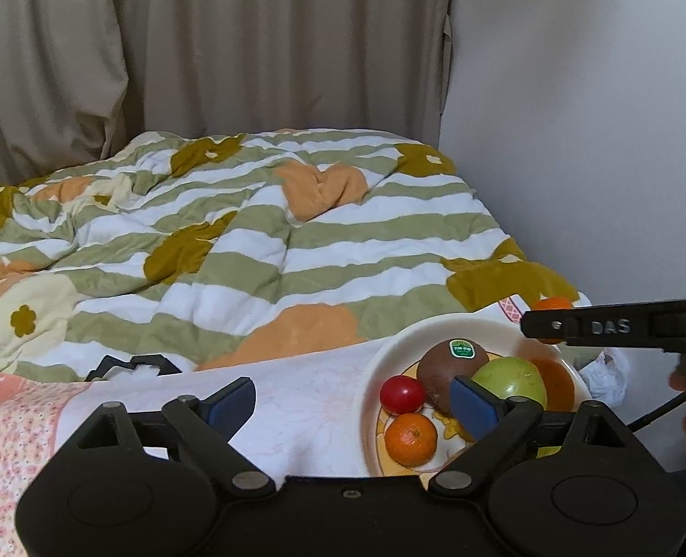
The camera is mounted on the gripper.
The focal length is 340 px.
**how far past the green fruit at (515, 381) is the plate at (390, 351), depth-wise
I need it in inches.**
2.5 inches.

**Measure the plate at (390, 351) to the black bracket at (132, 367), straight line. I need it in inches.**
14.6 inches.

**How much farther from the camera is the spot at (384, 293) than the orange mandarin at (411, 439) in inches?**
12.9 inches.

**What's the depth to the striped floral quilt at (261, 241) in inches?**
24.0 inches.

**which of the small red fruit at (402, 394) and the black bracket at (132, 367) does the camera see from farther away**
The black bracket.

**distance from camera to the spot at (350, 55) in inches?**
41.0 inches.

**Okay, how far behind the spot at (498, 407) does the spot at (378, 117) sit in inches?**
46.1 inches.

